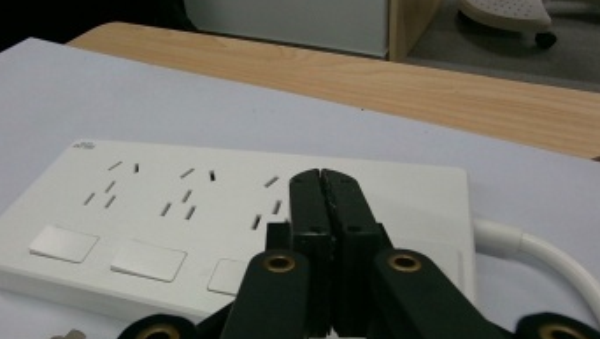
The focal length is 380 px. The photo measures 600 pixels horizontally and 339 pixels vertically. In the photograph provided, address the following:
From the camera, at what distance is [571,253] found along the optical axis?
158mm

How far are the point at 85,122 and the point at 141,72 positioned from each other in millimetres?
70

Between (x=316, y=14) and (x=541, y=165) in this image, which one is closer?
(x=541, y=165)

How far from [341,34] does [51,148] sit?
127.9 cm

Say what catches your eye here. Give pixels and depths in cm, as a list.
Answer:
- strip (179,204): 17.0 cm

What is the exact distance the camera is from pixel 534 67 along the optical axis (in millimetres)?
1340

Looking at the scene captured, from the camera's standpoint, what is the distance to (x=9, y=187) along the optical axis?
0.236 m

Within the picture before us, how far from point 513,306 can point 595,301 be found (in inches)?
1.02

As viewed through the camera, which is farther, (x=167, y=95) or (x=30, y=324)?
(x=167, y=95)

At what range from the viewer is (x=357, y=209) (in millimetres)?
84

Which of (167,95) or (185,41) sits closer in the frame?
(167,95)

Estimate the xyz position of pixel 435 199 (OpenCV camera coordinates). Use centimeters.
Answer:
(5.5, 1.2, 15.5)

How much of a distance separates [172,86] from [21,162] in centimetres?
11.8

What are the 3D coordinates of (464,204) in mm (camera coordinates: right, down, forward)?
(65, 14, 152)

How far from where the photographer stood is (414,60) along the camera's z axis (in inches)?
57.92

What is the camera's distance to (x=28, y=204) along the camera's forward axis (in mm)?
184

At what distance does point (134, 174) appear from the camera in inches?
7.45

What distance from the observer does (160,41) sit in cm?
42.1
